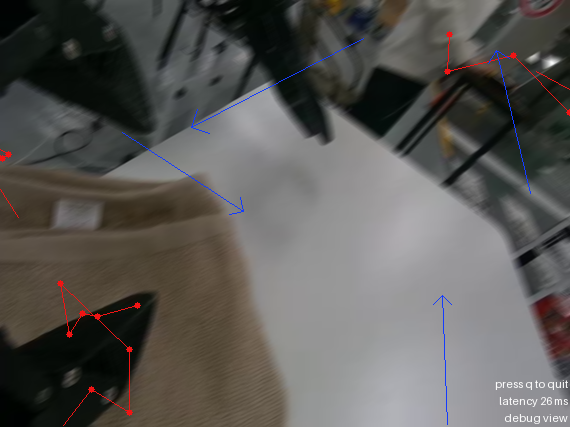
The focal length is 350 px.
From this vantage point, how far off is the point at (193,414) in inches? 8.9
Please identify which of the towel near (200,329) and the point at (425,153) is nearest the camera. towel near (200,329)
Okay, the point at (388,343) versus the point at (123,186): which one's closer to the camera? point at (123,186)
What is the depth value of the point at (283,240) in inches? 15.5
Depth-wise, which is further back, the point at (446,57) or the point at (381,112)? point at (381,112)
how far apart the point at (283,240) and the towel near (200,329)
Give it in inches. 6.2
